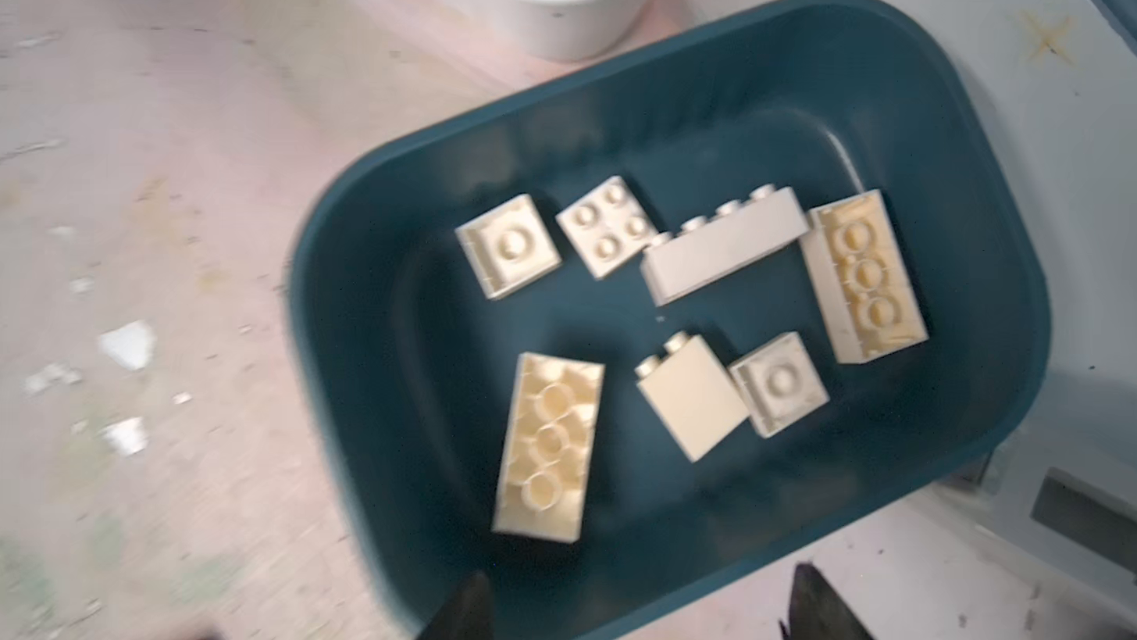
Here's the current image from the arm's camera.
the depth at the cream-white oblong lego at x=554, y=404? [cm] 21.2
I'm about to grab the cream-white oblong lego at x=554, y=404. How wide is it? [cm] 3.4
